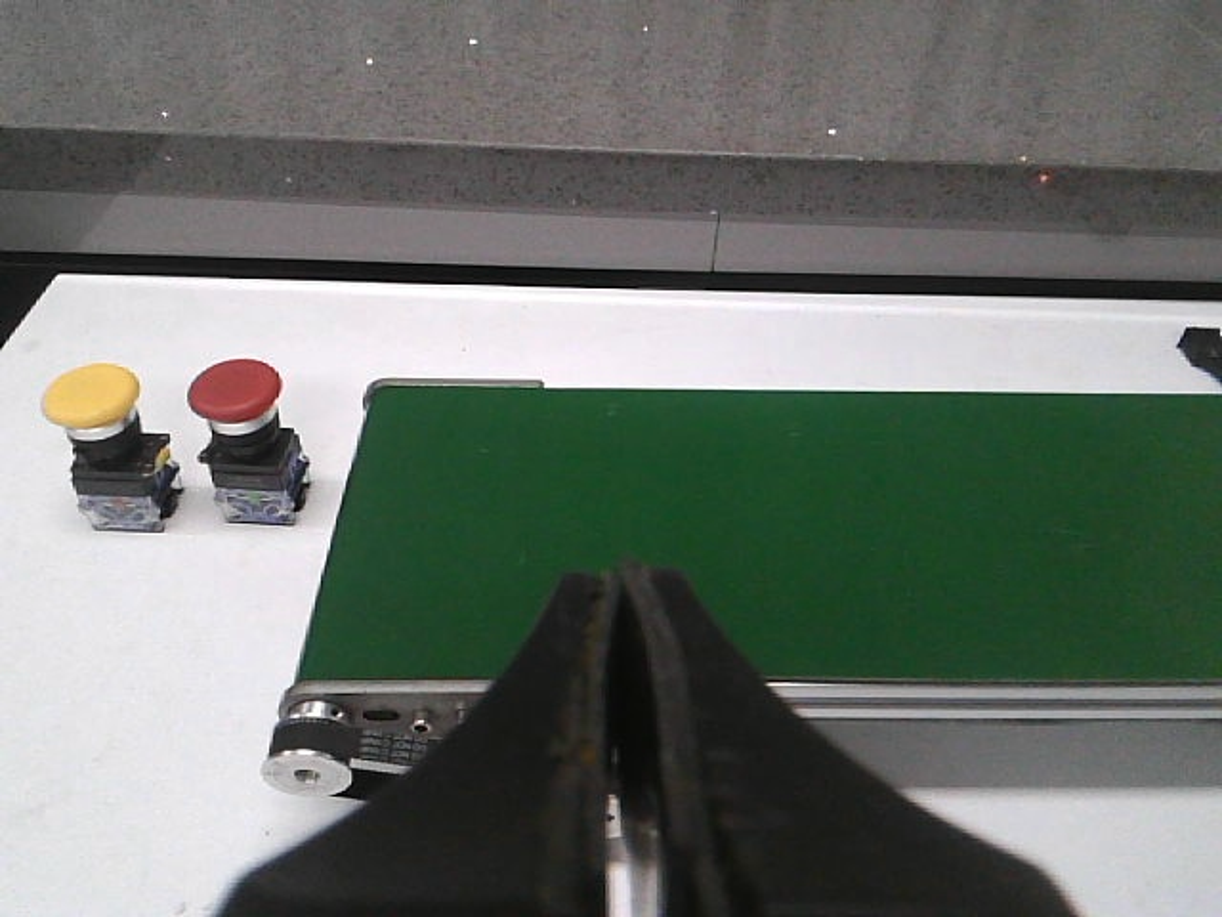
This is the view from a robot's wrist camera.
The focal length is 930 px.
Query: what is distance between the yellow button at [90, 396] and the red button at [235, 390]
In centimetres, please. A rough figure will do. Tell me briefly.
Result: The distance of the yellow button at [90, 396] from the red button at [235, 390] is about 6cm.
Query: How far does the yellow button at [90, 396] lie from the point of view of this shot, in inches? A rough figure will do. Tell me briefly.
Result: The depth of the yellow button at [90, 396] is 16in.
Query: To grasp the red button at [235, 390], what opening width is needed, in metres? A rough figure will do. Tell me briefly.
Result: The red button at [235, 390] measures 0.04m across.
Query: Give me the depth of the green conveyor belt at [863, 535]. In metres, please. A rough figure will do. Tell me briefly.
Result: The depth of the green conveyor belt at [863, 535] is 0.36m.
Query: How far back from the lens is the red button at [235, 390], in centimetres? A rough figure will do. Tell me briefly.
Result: The distance between the lens and the red button at [235, 390] is 40cm.
